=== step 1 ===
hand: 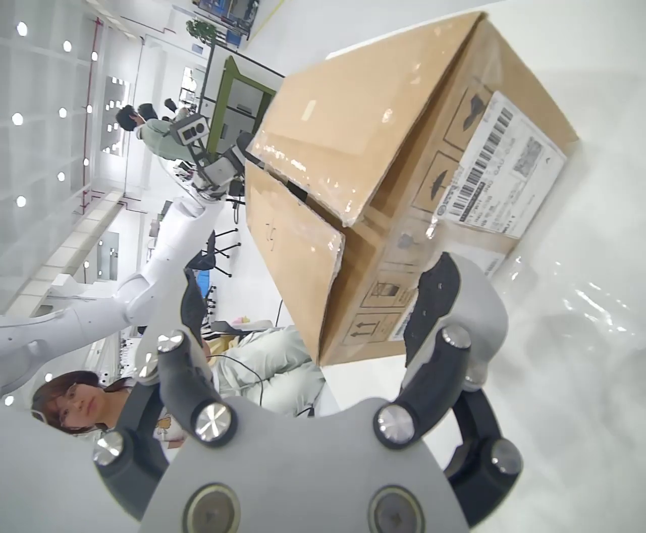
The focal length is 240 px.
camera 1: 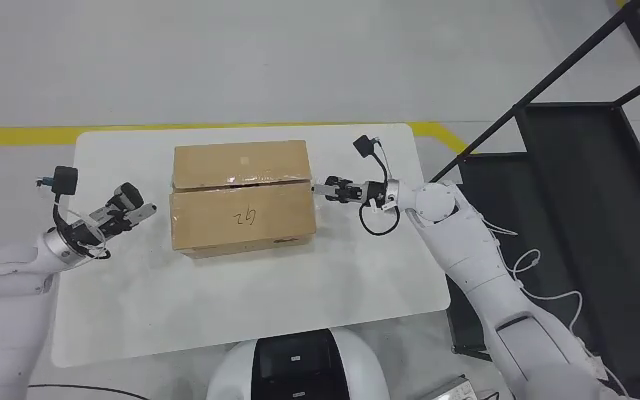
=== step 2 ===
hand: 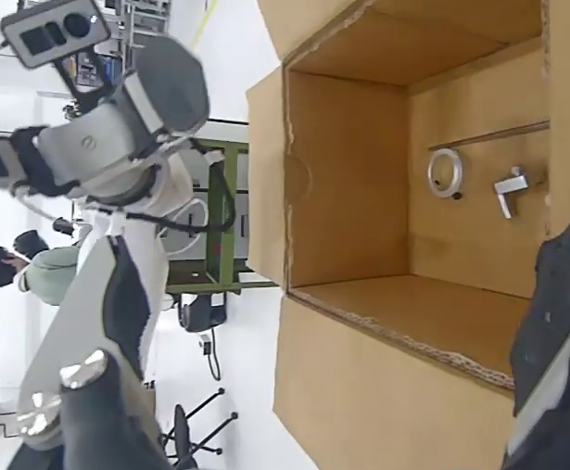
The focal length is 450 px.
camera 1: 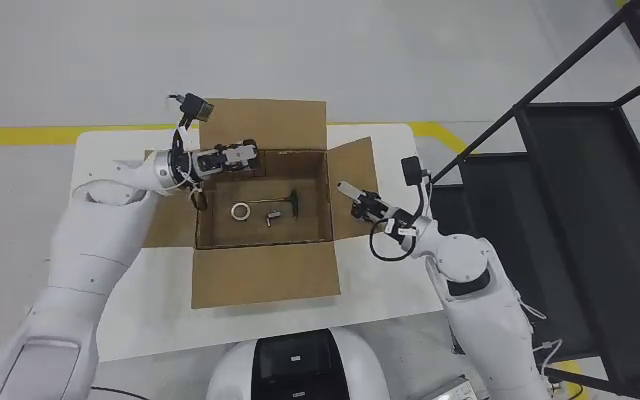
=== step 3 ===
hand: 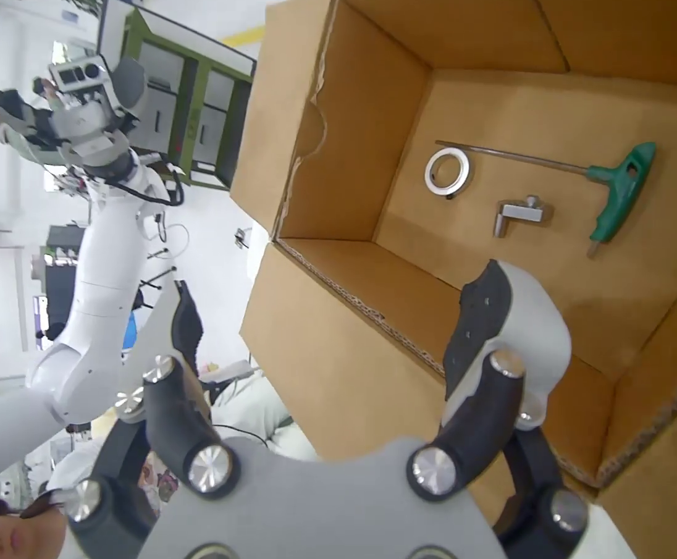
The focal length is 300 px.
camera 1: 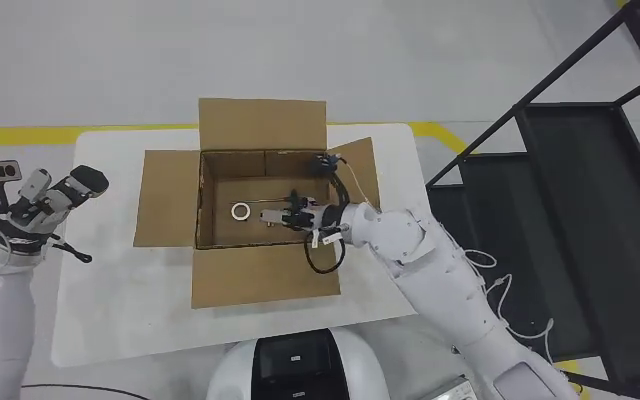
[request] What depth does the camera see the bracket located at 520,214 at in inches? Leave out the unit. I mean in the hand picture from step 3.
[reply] 9.9
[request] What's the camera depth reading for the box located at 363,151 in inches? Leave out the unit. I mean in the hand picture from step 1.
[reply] 5.7
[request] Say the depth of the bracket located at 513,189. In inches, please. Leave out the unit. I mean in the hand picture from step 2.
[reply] 13.2
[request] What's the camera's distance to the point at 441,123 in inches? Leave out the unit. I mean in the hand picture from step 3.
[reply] 12.6
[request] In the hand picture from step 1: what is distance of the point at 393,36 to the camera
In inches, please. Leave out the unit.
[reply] 5.9
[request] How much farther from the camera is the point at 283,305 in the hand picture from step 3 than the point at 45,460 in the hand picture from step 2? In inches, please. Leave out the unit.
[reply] 8.2
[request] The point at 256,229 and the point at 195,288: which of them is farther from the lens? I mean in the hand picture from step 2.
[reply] point at 195,288
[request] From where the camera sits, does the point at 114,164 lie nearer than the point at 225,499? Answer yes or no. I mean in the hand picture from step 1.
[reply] No.
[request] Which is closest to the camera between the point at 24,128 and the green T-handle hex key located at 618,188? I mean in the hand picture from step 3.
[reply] green T-handle hex key located at 618,188
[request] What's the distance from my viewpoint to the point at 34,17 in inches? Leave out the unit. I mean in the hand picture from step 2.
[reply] 12.1
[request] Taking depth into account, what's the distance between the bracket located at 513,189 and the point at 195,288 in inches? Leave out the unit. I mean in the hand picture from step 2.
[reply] 65.7
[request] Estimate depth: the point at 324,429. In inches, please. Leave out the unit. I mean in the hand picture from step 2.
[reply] 14.0
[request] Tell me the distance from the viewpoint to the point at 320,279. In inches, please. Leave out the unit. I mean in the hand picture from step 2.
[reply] 18.8
